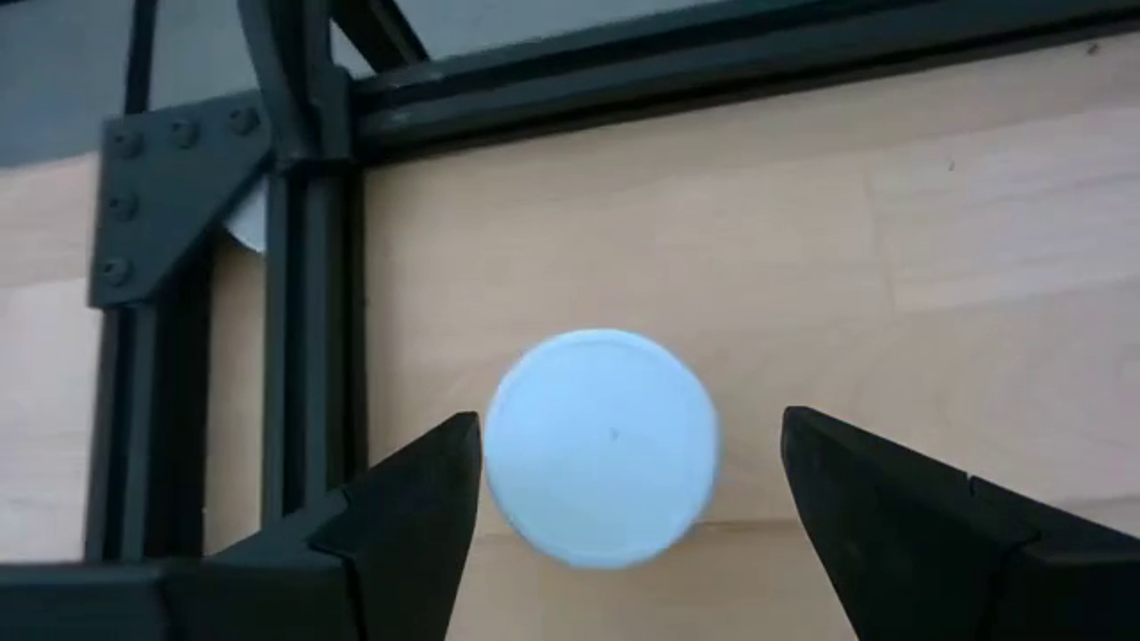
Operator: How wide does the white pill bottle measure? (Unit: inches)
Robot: 1.4
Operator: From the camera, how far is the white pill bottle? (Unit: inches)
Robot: 3.5
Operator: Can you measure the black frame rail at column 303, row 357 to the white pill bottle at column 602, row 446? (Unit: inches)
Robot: 4.4
